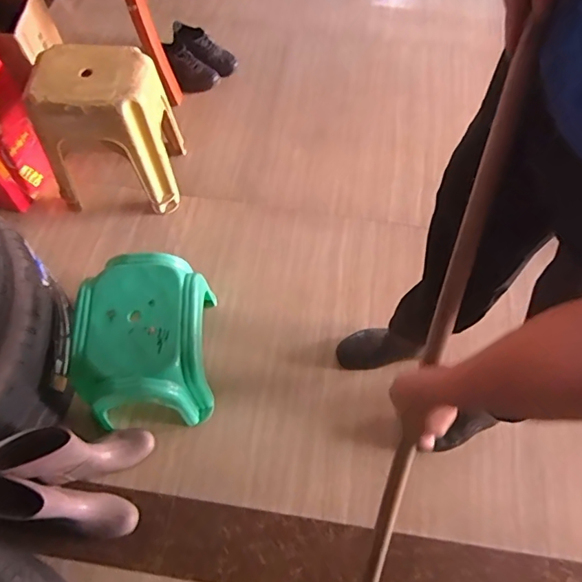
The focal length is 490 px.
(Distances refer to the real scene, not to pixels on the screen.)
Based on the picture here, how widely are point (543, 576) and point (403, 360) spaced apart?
543 millimetres

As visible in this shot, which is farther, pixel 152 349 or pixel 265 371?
pixel 265 371

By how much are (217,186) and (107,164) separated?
33.4 centimetres

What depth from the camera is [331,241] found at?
1433mm

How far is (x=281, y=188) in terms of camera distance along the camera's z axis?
5.024 feet

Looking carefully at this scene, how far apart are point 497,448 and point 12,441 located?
42.36 inches

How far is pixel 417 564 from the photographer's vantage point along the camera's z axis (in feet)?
3.431

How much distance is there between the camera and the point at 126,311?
104.3cm

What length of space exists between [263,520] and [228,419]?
24.0 centimetres

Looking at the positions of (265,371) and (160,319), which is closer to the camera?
(160,319)

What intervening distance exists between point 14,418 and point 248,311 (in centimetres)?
59.0

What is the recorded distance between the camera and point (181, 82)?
1.672 m

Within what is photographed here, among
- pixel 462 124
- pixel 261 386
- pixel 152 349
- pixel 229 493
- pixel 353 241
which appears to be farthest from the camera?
pixel 462 124

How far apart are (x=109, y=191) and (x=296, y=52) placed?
89.0 cm

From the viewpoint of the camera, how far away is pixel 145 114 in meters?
1.206

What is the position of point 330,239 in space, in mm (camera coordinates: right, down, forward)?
(116, -150, 1436)

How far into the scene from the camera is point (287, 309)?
1332 mm

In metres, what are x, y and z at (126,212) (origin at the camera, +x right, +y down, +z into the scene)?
(-0.493, -0.236, 1.464)

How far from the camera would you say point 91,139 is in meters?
1.185

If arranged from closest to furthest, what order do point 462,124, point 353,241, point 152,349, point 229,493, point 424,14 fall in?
point 152,349, point 229,493, point 353,241, point 462,124, point 424,14

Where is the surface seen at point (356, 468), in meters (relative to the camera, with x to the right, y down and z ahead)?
(0.152, 0.413, 1.141)

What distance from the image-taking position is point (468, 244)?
522 mm
